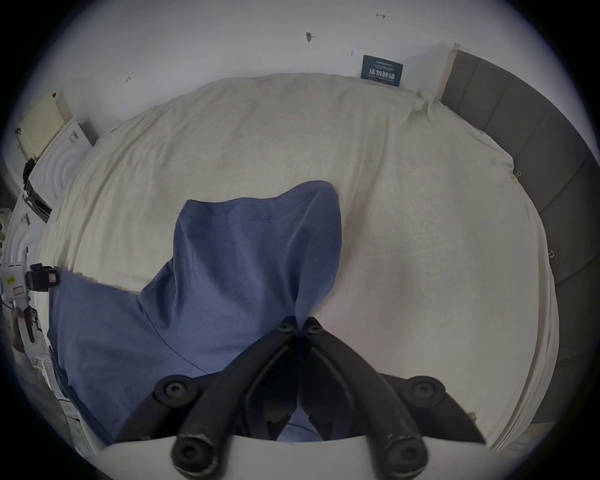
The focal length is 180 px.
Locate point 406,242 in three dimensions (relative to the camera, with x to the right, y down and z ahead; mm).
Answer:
(102, 2, 150)

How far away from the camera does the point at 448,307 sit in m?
0.12

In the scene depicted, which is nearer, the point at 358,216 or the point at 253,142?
the point at 358,216

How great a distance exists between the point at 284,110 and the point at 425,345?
1.341ft

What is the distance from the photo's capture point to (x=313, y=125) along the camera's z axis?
0.25 m

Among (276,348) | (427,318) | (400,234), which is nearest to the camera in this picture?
(276,348)

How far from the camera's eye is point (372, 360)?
112mm

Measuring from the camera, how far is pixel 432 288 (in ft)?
0.43

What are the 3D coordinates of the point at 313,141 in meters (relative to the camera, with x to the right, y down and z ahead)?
(0.020, -0.140, 0.225)

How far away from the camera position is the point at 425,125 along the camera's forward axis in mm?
261

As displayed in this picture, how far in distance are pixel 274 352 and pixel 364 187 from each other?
6.80 inches

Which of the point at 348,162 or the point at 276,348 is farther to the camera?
the point at 348,162

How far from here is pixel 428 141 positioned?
229 mm

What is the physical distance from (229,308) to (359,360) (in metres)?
0.11

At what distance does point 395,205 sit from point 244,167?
0.599ft

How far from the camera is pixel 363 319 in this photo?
12.6 centimetres

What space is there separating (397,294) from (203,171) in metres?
0.27

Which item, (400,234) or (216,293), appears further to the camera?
(400,234)

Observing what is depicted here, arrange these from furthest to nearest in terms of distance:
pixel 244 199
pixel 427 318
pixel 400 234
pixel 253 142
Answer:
pixel 253 142, pixel 244 199, pixel 400 234, pixel 427 318

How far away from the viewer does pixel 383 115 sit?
0.883 feet

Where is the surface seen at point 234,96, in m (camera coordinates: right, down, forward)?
(-0.175, -0.387, 0.355)

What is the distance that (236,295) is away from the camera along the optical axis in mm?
132

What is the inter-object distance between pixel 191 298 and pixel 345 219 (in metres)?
0.16
